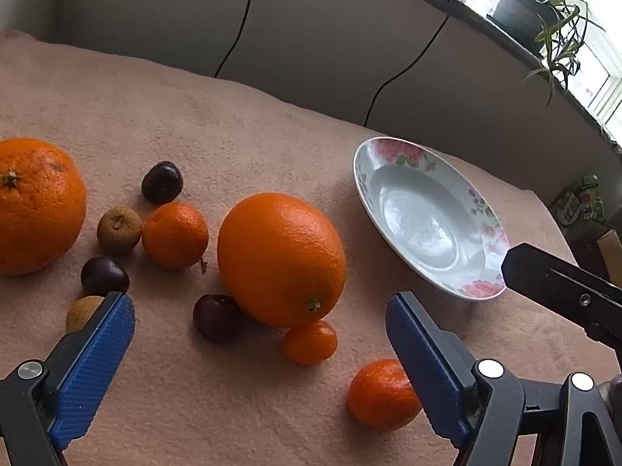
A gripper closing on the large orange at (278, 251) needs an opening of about 0.061 m.
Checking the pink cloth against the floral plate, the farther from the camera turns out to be the floral plate.
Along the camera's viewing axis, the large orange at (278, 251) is 0.157 m out.
